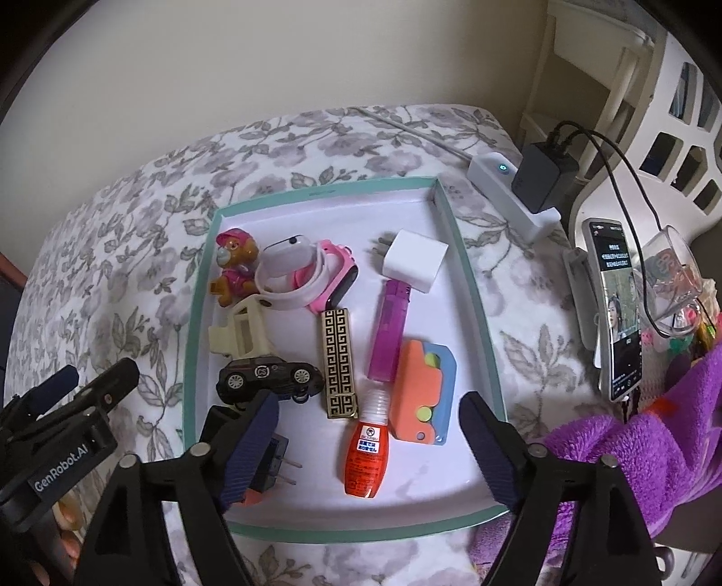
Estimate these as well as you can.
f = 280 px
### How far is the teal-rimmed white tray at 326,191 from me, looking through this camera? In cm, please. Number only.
25.1

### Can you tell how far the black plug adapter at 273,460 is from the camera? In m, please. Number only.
0.144

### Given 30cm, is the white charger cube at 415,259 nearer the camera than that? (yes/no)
yes

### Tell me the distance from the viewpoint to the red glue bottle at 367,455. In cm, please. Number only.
16.3

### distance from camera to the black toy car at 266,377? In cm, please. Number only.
16.6

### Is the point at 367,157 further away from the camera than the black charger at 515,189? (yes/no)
yes

